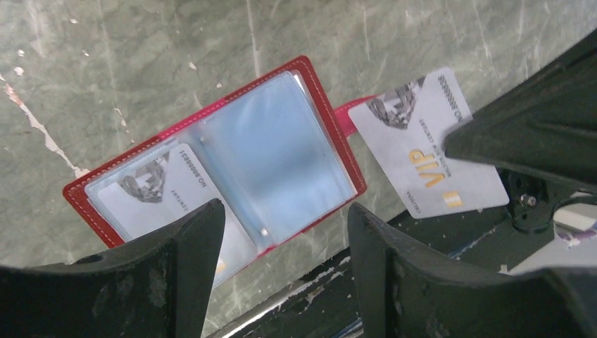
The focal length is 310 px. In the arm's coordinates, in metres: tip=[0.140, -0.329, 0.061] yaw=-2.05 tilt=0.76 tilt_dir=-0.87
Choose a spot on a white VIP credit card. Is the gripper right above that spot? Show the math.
White VIP credit card: at (405, 121)
Going straight down, the gripper lands at: (263, 185)
Error right in the picture ~ 0.061 m
Error up in the picture ~ 0.042 m
Picture right, in the arm's axes = (cos(yaw), sin(yaw)) = (cos(-2.05), sin(-2.05)) = (-0.461, -0.887)
Picture up, in the arm's axes = (-sin(yaw), cos(yaw)) = (0.887, -0.461)
Move = error right * picture right + error up * picture up = 0.061 * (-0.461, -0.887) + 0.042 * (0.887, -0.461) = (0.009, -0.073) m
Goal = tip + move = (0.140, -0.329) + (0.009, -0.073) = (0.149, -0.402) m
Distance to move = sqrt(0.009**2 + (-0.073)**2) = 0.074 m
Lined up (within 0.02 m)? 0.074 >= 0.02, so no
